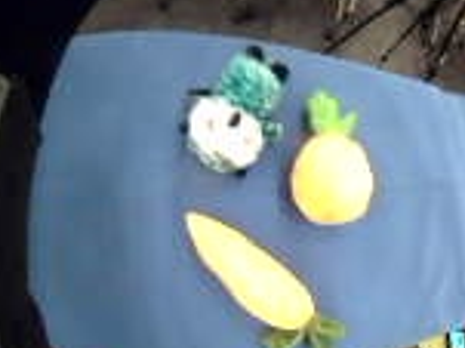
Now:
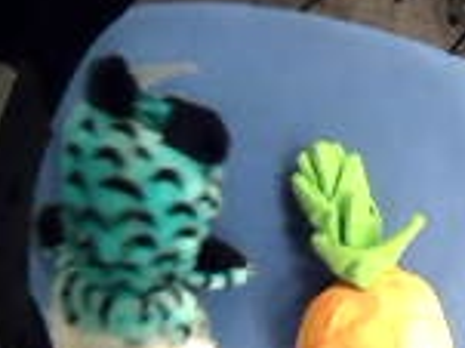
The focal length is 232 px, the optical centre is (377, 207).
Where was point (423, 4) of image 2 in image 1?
[405, 61]
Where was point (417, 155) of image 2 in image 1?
[360, 115]
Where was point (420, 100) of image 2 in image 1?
[362, 93]
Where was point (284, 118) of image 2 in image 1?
[301, 93]
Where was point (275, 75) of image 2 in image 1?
[298, 78]
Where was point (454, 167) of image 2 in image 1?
[383, 125]
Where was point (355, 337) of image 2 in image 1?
[321, 156]
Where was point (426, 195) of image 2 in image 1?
[366, 134]
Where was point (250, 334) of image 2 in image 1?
[273, 172]
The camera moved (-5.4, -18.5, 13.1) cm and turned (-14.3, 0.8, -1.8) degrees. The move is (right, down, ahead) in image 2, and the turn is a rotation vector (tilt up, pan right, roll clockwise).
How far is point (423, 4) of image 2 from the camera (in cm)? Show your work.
Match in image 1: (405, 61)
Lens distortion: too large to triangulate
Depth by eye: about 107.0 cm
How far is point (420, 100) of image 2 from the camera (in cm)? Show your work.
Match in image 1: (362, 93)
Lens distortion: too large to triangulate
Depth by eye: about 16.2 cm
